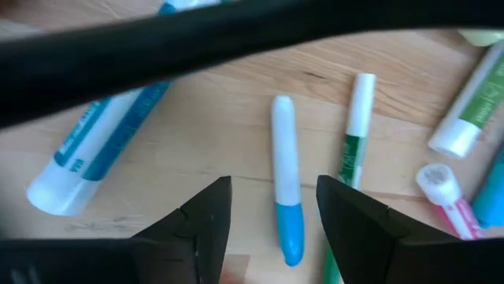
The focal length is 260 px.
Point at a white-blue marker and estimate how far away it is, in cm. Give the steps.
Location: (287, 181)
Endpoints: (279, 95), (294, 266)
Apparent size = √((294 - 279)² + (266 - 95)²) = 172 px
Actual size ≈ 8.6 cm
Depth = focal length · actual size / apparent size = 260 · 8.6 / 172 = 13.0 cm
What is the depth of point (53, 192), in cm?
8.5
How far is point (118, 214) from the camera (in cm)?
10.9
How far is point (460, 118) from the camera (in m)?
0.14
